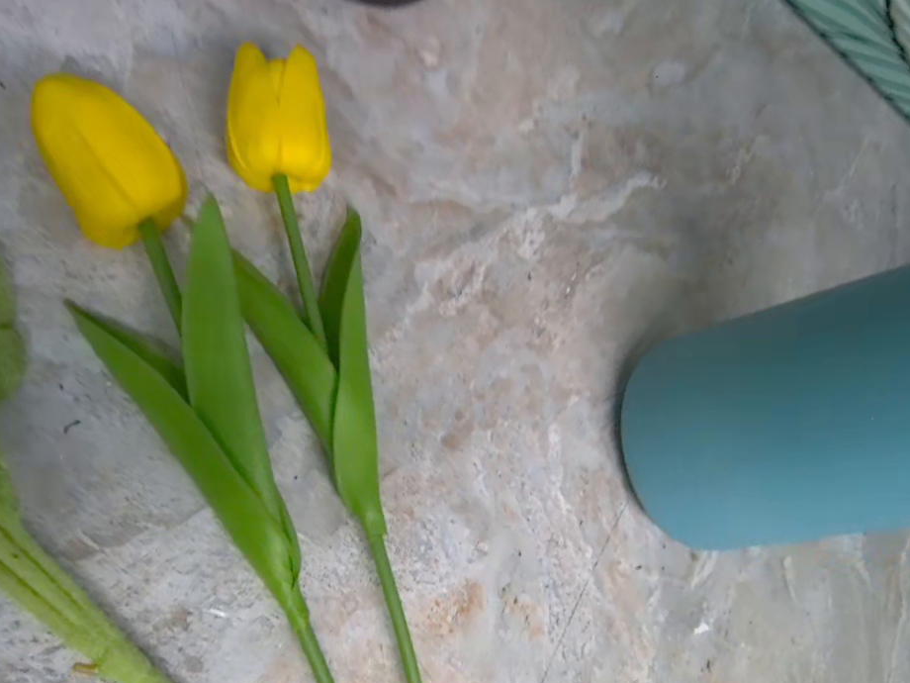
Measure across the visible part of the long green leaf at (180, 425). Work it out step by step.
Actual span: about 9.1 cm
Edge pixels: (113, 333), (296, 583)
Apparent span = sqrt((296 - 113)^2 + (583 - 333)^2) = 310 px
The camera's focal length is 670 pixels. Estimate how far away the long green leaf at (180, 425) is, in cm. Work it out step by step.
Distance = focal length * actual span / apparent span = 670 * 9.1 / 310 = 19.7 cm
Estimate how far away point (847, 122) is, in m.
0.513
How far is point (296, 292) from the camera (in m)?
0.251
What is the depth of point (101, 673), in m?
0.185
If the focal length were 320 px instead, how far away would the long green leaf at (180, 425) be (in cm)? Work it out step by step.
Distance = focal length * actual span / apparent span = 320 * 9.1 / 310 = 9.4 cm
